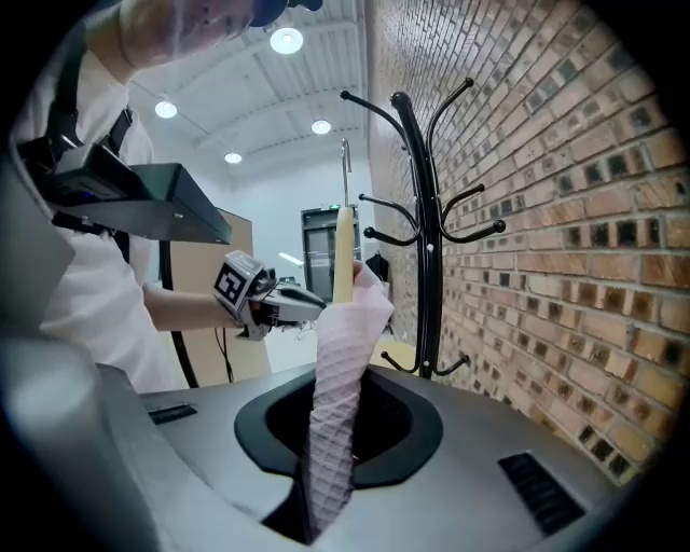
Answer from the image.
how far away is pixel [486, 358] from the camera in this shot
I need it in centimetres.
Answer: 49.6 centimetres
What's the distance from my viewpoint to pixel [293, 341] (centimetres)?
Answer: 261.7 centimetres
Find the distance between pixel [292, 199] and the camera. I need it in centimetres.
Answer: 366.6 centimetres
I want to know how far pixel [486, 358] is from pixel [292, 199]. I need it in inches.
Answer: 168.3 inches
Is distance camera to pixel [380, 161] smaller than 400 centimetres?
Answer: yes
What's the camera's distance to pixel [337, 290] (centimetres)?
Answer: 10.1 centimetres
